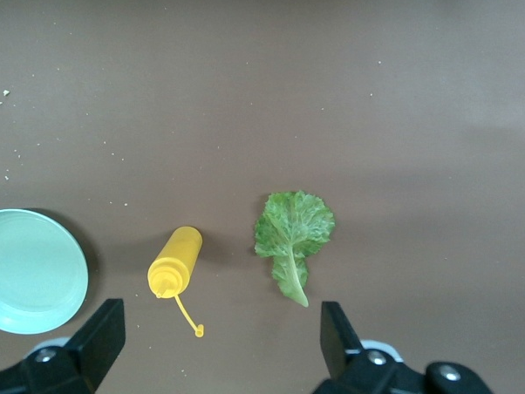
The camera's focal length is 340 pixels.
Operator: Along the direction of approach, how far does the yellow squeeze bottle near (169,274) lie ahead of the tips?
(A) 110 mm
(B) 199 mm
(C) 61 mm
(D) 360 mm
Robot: B
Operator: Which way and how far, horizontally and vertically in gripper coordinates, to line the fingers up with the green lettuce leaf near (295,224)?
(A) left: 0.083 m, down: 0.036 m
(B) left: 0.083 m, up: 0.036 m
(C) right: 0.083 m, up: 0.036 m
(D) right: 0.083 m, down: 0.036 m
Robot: D
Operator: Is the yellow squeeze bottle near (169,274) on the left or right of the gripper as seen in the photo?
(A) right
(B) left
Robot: B
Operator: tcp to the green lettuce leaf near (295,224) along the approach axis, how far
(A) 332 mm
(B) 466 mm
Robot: A
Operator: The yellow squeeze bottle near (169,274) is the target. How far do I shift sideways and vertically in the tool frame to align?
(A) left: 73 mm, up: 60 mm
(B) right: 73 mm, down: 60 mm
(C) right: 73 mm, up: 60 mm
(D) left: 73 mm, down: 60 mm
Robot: D
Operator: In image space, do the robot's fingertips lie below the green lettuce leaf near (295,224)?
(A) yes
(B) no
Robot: A
